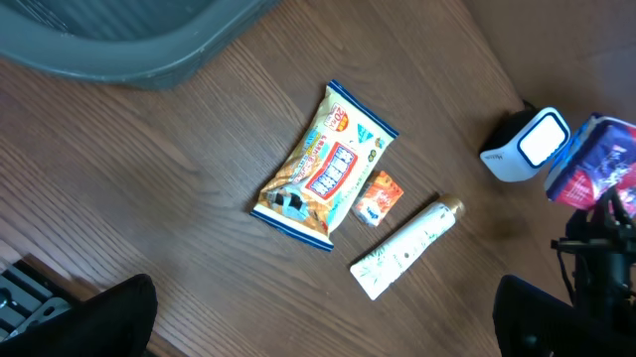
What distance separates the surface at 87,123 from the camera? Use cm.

37.6 centimetres

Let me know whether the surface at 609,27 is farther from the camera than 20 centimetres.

Yes

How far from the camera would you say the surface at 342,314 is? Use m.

0.508 metres

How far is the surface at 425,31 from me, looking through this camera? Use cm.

55.0 centimetres

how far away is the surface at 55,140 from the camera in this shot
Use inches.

14.4 inches

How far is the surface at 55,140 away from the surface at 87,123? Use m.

0.038 metres

